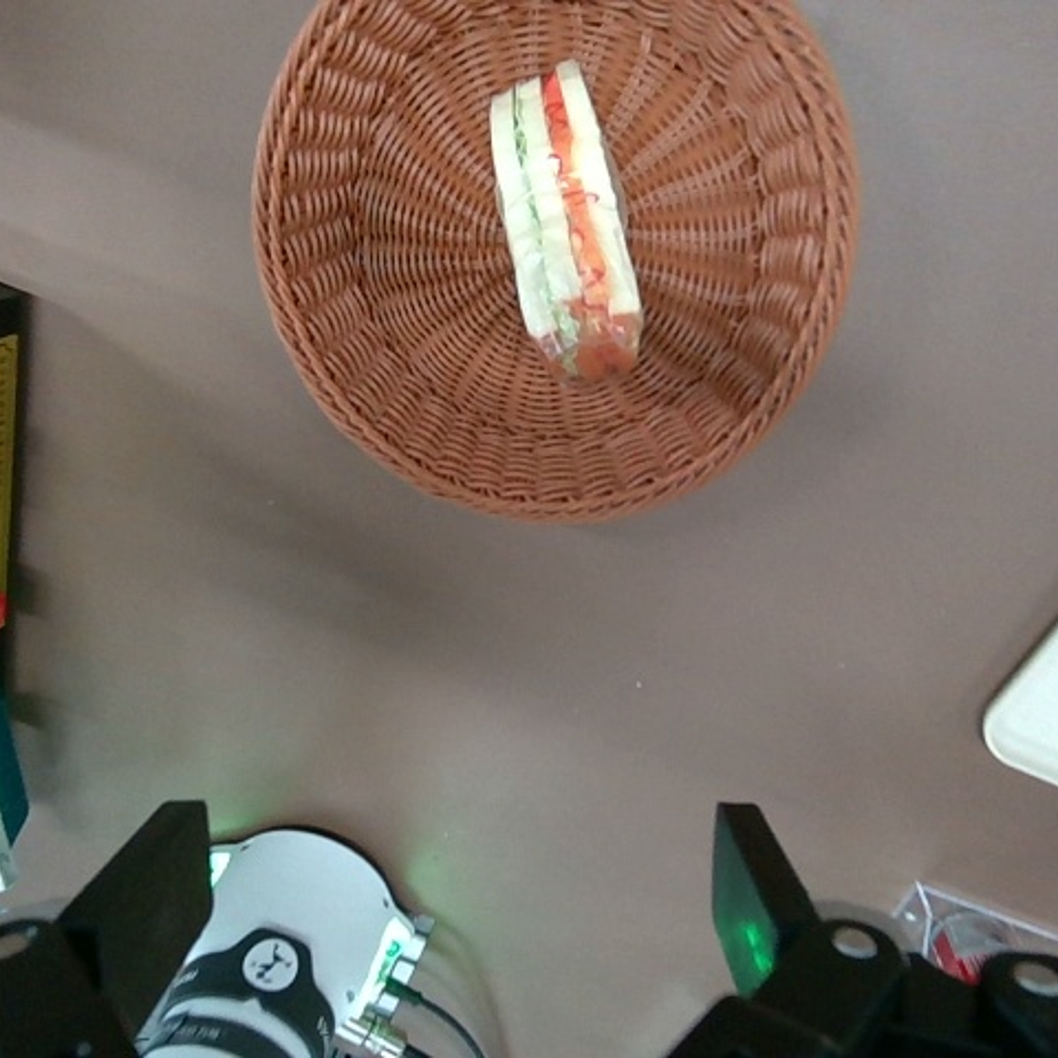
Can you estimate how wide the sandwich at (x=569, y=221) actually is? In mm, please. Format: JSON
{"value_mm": 50}
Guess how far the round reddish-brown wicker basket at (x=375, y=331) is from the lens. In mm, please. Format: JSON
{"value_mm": 491}
